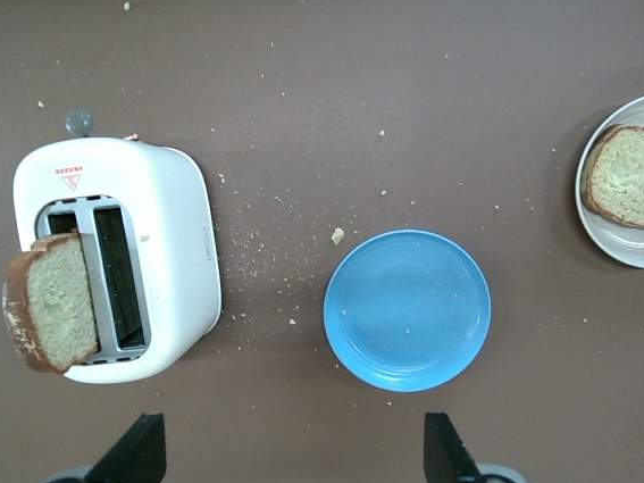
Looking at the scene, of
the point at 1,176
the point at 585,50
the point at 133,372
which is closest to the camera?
the point at 133,372

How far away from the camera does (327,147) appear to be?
52.7 centimetres

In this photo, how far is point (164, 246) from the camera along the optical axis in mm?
389

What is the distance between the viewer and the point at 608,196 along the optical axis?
50.0 cm

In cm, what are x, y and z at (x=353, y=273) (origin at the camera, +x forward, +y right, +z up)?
(53.1, 3.8, -3.9)

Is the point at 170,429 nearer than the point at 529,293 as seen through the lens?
No

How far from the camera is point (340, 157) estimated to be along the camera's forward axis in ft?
1.733

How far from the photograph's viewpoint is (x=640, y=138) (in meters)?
0.492

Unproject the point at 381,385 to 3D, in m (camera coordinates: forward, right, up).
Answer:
(0.533, 0.072, -0.177)

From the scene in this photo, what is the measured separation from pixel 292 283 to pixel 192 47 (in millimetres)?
303

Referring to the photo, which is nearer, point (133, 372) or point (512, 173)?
point (133, 372)

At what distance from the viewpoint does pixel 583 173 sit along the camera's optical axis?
0.507m

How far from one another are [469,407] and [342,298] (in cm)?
22.1

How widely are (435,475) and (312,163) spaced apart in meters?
0.433

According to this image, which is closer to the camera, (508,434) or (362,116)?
(362,116)

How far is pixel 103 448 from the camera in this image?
0.580 m

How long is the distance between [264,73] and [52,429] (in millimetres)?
539

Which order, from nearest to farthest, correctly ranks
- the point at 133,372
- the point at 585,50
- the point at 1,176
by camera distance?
the point at 133,372, the point at 585,50, the point at 1,176

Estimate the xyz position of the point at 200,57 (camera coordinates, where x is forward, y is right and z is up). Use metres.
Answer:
(0.521, -0.142, 0.215)

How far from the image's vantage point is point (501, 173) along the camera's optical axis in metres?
0.524

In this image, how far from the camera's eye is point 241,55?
20.44 inches

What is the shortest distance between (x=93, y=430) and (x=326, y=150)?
479 mm

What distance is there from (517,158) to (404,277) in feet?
0.636
